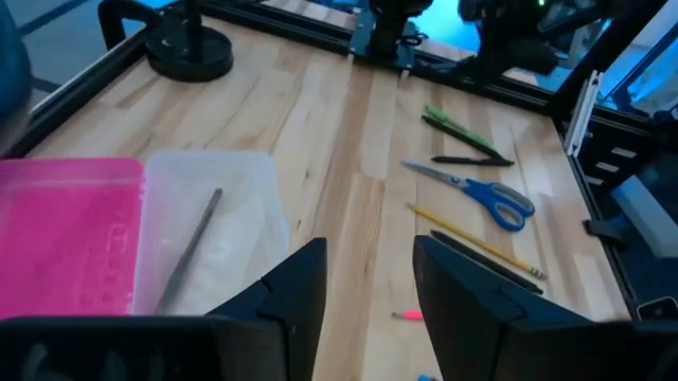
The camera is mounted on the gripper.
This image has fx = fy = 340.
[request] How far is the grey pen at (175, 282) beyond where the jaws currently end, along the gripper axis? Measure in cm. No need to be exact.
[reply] roughly 17 cm
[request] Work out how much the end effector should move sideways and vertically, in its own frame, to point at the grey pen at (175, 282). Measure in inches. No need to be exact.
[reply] 6 in to the left, 5 in down
